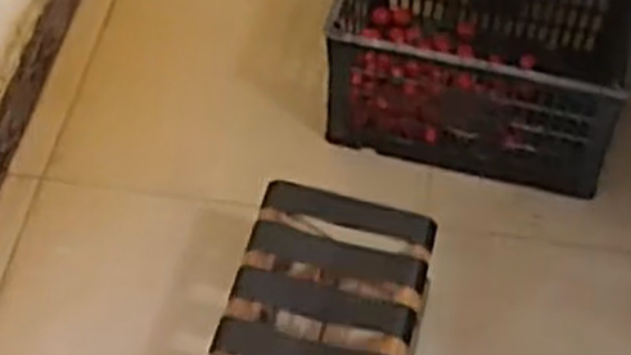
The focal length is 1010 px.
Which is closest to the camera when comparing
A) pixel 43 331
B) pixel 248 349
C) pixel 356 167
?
pixel 248 349

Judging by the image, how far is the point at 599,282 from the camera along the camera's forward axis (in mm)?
1411

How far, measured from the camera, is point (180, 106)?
157.3cm

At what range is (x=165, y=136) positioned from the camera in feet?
5.047

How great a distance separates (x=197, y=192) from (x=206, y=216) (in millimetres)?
45

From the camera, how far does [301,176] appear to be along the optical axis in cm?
147.8

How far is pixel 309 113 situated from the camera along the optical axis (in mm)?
1559

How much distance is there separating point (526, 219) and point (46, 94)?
0.753 metres

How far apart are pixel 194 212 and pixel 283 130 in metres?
0.193

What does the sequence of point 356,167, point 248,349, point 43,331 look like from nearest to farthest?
point 248,349 → point 43,331 → point 356,167

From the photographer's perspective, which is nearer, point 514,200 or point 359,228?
point 359,228

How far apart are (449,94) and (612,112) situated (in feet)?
0.777

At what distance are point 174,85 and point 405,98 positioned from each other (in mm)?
371

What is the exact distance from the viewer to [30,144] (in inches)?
60.87

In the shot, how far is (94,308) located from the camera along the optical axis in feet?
4.538

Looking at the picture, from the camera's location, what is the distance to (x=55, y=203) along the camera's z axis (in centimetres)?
147.9

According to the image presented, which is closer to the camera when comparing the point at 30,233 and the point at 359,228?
the point at 359,228

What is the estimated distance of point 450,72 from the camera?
1.454 m

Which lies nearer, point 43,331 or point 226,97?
point 43,331

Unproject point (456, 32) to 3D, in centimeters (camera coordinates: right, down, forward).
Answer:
(22.4, -22.9, 158.2)

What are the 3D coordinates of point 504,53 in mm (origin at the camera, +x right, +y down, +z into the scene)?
(300, -197, 1585)

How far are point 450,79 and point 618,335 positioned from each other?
0.430 metres

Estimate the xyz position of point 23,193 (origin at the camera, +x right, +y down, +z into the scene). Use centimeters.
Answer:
(-41.6, 2.2, 149.9)
